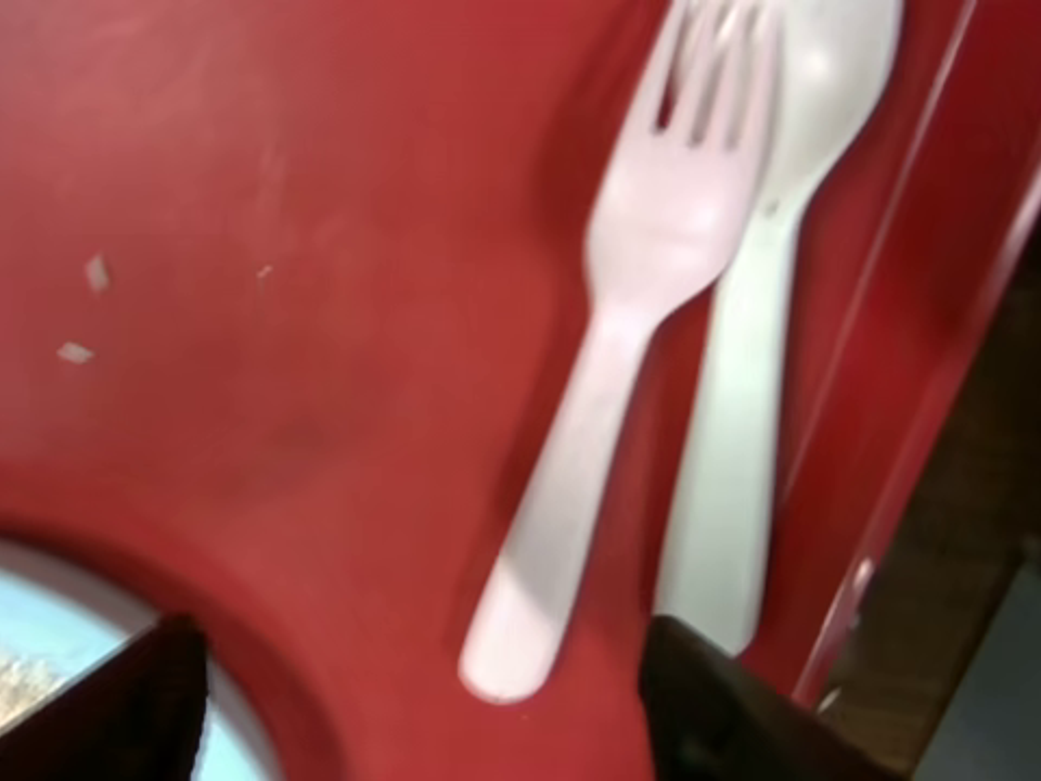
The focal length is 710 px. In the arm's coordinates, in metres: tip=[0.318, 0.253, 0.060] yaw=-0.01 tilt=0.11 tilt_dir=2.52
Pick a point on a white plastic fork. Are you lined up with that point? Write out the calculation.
White plastic fork: at (682, 172)
Going straight down, the gripper lands at: (452, 436)
Offset right in the picture ~ 0.038 m
Offset up in the picture ~ 0.058 m
Picture right, in the arm's axes = (cos(yaw), sin(yaw)) = (cos(-0.01), sin(-0.01)) = (1.000, -0.010)
Picture up, in the arm's axes = (-sin(yaw), cos(yaw)) = (0.010, 1.000)
Move = offset right * picture right + offset up * picture up = 0.038 * (1.000, -0.010) + 0.058 * (0.010, 1.000) = (0.039, 0.058) m
Target = tip + move = (0.318, 0.253) + (0.039, 0.058) = (0.357, 0.311) m
Distance to move = sqrt(0.039**2 + 0.058**2) = 0.070 m
Lined up (within 0.02 m)? 0.070 >= 0.02, so no
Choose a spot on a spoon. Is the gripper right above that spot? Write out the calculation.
Spoon: at (855, 53)
Going straight down, the gripper lands at: (452, 436)
Offset right in the picture ~ 0.065 m
Offset up in the picture ~ 0.078 m
Picture right, in the arm's axes = (cos(yaw), sin(yaw)) = (cos(-0.01), sin(-0.01)) = (1.000, -0.010)
Picture up, in the arm's axes = (-sin(yaw), cos(yaw)) = (0.010, 1.000)
Move = offset right * picture right + offset up * picture up = 0.065 * (1.000, -0.010) + 0.078 * (0.010, 1.000) = (0.066, 0.077) m
Target = tip + move = (0.318, 0.253) + (0.066, 0.077) = (0.384, 0.330) m
Distance to move = sqrt(0.066**2 + 0.077**2) = 0.101 m
Lined up (within 0.02 m)? 0.101 >= 0.02, so no
